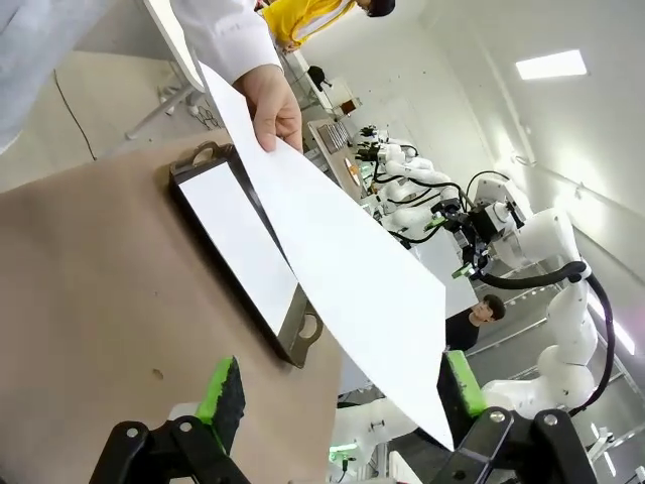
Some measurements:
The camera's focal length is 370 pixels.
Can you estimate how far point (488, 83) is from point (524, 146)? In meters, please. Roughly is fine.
approximately 0.8m
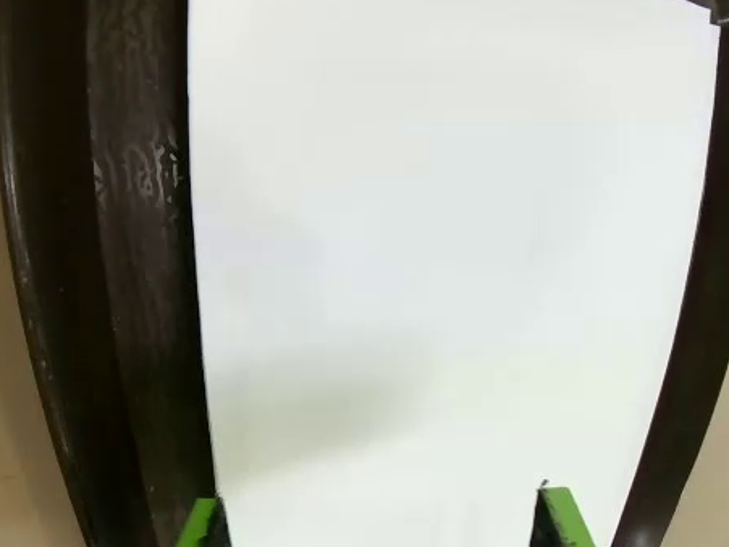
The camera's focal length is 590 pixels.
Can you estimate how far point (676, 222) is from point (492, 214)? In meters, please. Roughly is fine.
approximately 0.1m
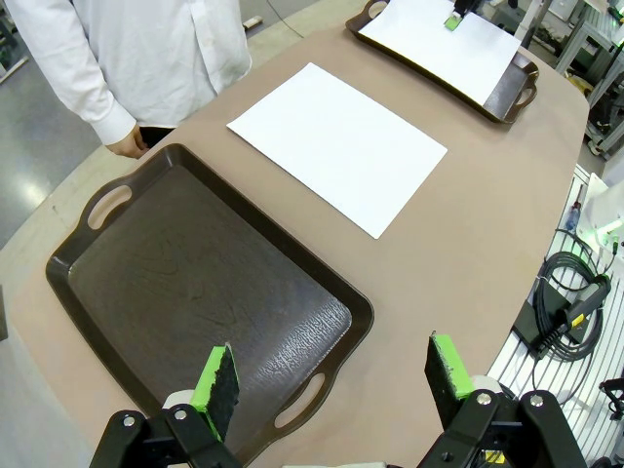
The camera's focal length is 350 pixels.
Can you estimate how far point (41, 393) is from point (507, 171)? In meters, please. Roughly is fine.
approximately 1.8m
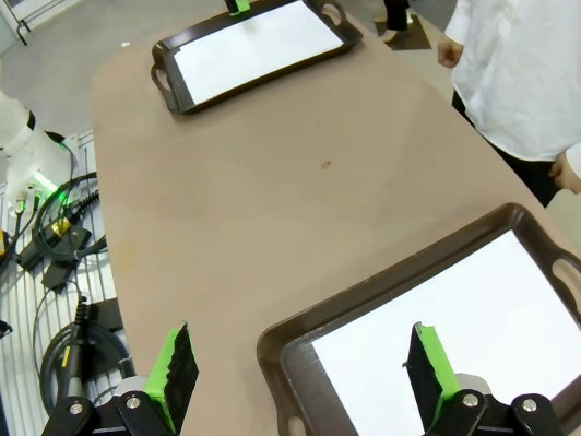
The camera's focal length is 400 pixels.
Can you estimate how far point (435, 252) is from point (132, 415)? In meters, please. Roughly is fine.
approximately 0.4m
